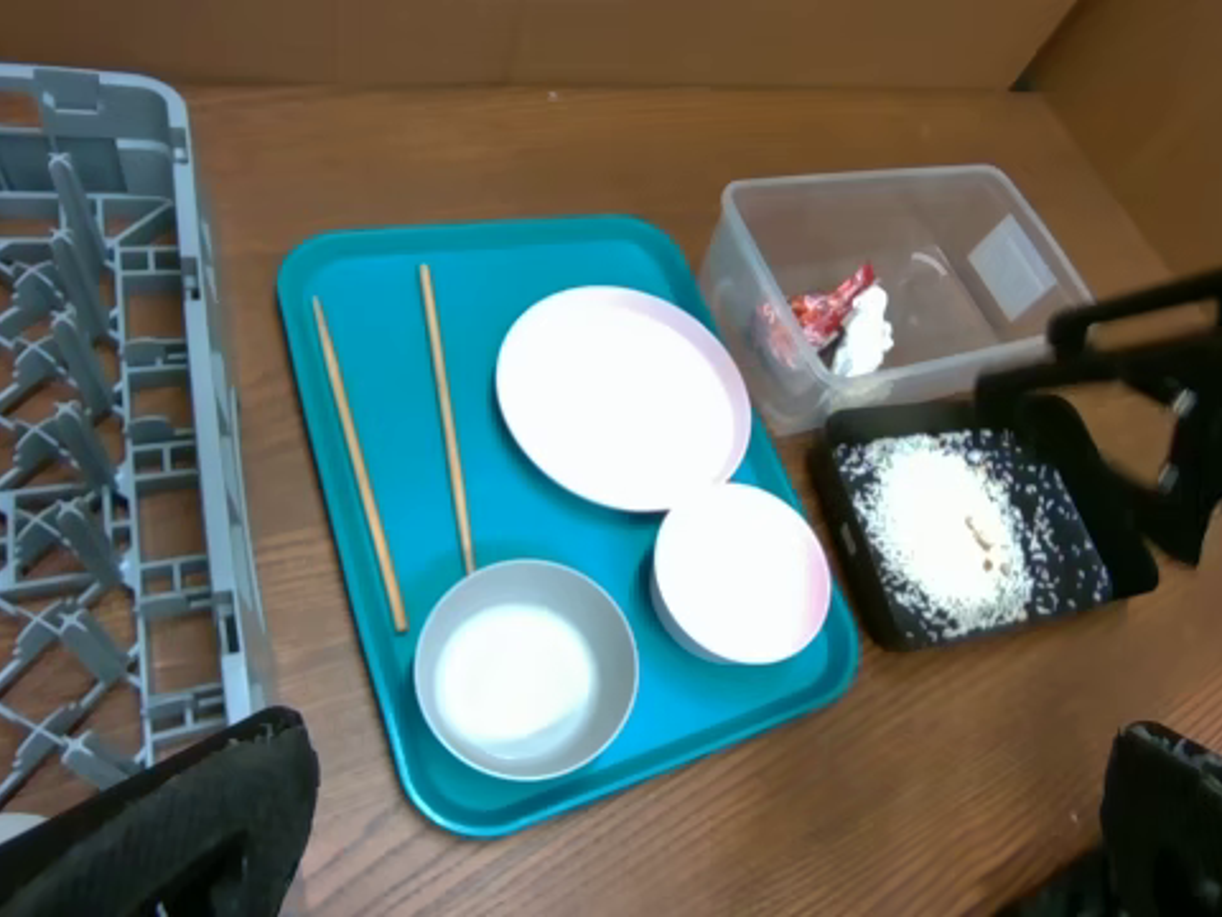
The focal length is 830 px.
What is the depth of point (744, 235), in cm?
59.6
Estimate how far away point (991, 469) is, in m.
0.702
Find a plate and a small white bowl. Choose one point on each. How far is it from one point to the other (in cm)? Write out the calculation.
Plate: pixel (622, 396), depth ≈ 60.0 cm
Small white bowl: pixel (742, 564), depth ≈ 55.2 cm
Difference across the image ≈ 14.3 cm
Depth difference = 60.0 − 55.2 = 4.8 cm
Distance = √(difference across the image² + depth difference²) = √(14.3² + 4.8²) = 15.1 cm
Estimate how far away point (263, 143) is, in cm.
59.9
